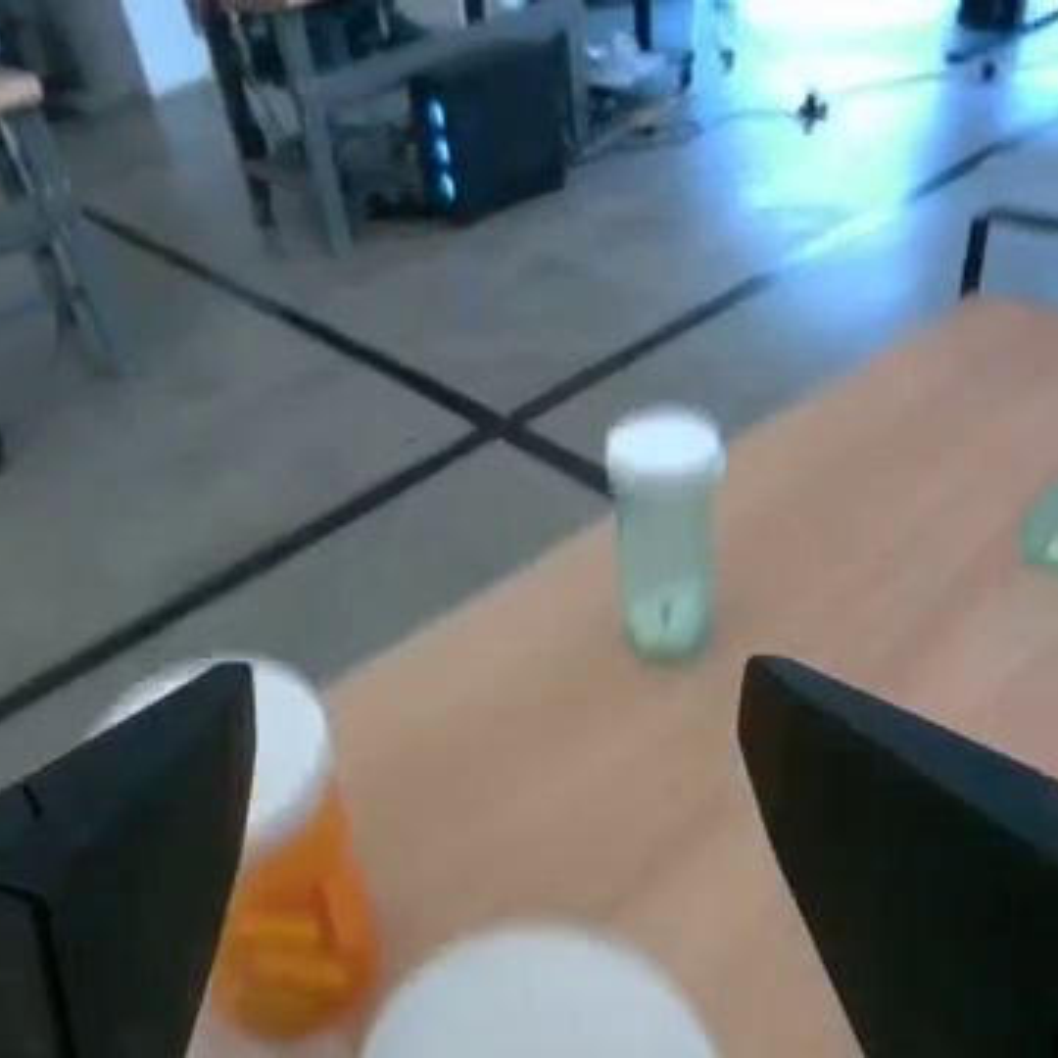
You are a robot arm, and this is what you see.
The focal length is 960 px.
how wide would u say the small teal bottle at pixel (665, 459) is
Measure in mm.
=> 23 mm
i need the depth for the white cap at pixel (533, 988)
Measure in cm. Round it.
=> 12 cm
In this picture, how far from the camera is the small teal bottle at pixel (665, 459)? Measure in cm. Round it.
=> 22 cm
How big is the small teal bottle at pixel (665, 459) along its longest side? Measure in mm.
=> 68 mm
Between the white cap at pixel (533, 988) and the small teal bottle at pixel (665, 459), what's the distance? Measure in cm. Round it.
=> 13 cm
